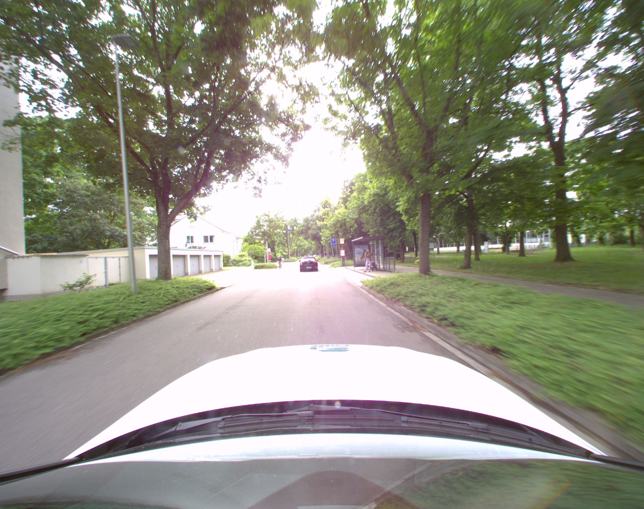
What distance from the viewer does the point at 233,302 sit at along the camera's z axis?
851 centimetres

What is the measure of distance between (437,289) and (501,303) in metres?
1.49

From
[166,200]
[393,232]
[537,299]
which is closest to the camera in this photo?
[537,299]

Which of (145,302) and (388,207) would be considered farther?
(388,207)

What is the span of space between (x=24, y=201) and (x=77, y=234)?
9993mm

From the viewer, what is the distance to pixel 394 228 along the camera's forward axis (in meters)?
27.0

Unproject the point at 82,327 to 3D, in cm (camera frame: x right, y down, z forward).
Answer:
(-517, 155, 511)

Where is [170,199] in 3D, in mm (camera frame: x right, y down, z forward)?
(-7631, -2602, 11814)

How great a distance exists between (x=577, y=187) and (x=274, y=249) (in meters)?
70.9

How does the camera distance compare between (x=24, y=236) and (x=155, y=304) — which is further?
(x=24, y=236)

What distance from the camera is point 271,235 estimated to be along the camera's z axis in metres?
33.5

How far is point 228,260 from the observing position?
40575mm

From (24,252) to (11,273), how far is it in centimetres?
111

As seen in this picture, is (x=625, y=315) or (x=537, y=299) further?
(x=537, y=299)

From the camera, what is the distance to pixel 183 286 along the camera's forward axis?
31.9 feet

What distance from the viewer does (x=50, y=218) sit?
24.0 metres

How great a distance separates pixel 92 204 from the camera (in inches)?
899

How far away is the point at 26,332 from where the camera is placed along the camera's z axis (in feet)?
13.8

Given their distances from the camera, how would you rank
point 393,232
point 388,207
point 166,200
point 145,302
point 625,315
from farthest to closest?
1. point 388,207
2. point 393,232
3. point 166,200
4. point 145,302
5. point 625,315

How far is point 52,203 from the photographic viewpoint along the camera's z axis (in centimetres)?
2260

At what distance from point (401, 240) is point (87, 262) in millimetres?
23443

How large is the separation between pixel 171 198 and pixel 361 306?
1111 cm

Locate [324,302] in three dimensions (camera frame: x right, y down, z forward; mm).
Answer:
(-77, 1560, 7770)
